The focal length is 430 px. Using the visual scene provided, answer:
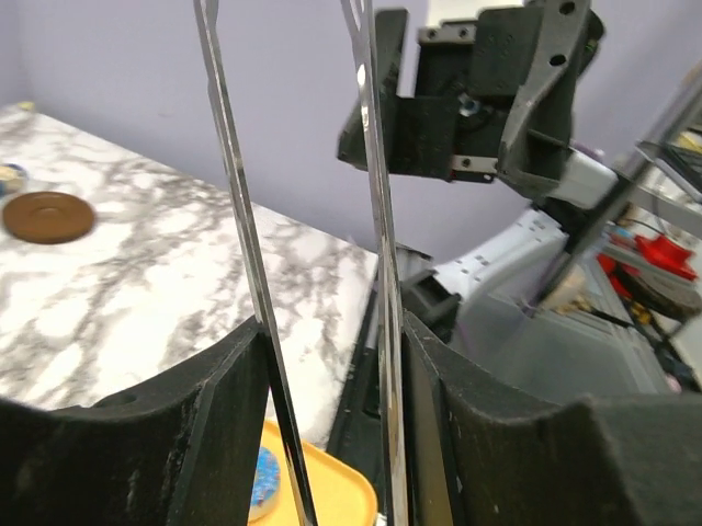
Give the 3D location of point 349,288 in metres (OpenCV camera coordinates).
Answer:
(-0.008, 0.034, 0.708)

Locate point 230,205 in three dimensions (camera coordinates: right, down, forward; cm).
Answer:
(-22.2, -11.3, 77.4)

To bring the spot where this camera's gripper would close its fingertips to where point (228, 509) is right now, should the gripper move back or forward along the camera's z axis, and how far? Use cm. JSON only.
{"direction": "back", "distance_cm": 5.5}

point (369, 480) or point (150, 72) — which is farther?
point (150, 72)

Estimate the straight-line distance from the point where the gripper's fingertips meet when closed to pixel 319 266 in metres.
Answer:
0.581

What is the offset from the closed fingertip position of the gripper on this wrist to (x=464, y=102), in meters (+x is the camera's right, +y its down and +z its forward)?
(0.076, -0.124, 0.121)

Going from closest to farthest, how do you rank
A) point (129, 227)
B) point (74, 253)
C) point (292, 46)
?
point (74, 253) < point (129, 227) < point (292, 46)

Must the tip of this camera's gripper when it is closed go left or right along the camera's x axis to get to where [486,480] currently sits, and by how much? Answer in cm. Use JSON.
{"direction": "right", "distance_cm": 2.4}

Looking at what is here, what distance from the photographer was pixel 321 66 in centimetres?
68.9

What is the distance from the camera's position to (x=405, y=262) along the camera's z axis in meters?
0.822

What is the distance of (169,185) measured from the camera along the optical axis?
753 mm

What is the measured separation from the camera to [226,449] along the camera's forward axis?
0.092 meters

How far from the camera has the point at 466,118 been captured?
0.894ft

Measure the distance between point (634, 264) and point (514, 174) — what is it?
1.281 m

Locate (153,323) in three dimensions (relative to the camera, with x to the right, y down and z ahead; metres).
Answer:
(-0.246, 0.068, 0.523)

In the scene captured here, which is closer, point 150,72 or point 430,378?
point 430,378

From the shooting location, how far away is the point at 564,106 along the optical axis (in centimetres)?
22.6

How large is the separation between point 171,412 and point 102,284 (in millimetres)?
557

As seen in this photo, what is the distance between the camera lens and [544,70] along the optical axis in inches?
8.46

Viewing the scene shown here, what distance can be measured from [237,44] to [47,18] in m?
0.342

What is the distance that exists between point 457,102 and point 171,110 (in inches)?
26.39

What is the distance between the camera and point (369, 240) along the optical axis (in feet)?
2.791

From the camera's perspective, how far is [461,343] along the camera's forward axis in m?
0.696

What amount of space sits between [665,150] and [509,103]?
1.447 ft

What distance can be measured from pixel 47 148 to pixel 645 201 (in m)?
1.003

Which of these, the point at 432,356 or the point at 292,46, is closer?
the point at 432,356

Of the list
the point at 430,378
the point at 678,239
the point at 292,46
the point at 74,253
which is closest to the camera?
the point at 430,378
